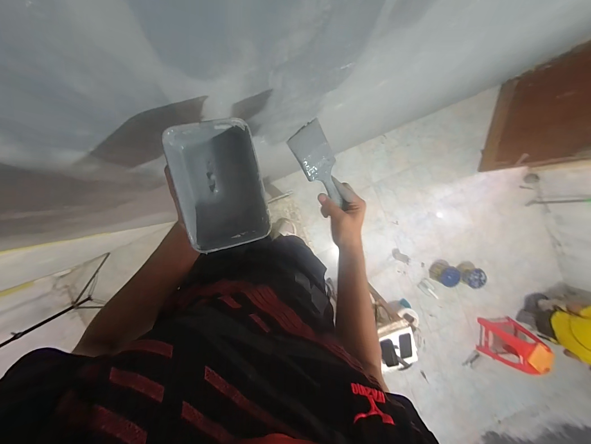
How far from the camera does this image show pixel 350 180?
2.137 m

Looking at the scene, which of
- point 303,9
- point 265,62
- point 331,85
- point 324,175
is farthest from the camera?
point 331,85

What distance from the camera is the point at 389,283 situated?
7.988 feet

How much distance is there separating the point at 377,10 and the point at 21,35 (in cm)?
36.8

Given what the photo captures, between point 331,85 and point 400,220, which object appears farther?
point 400,220

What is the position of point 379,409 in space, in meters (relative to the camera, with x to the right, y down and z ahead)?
(0.082, 0.182, 0.249)

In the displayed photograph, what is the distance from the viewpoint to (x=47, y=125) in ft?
0.962

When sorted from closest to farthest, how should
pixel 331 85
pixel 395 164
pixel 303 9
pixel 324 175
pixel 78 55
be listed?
pixel 78 55 < pixel 303 9 < pixel 324 175 < pixel 331 85 < pixel 395 164

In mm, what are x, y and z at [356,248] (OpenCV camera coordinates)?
(120, 52, 507)

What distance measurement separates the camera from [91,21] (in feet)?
0.622

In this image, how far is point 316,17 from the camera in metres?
0.299

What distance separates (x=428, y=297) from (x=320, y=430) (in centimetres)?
259.9

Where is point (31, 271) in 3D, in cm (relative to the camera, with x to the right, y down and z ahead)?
(-163.4, 30.8, 158.8)

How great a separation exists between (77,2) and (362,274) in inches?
19.94

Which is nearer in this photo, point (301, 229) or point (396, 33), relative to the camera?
point (396, 33)

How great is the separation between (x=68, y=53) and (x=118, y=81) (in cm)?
5.6

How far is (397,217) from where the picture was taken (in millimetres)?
2425

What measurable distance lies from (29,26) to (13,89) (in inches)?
3.07

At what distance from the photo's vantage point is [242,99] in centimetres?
42.9

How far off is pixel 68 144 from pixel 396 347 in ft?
6.087

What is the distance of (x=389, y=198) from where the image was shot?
2429 mm

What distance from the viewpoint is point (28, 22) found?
17.2 cm

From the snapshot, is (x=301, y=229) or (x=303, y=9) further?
(x=301, y=229)
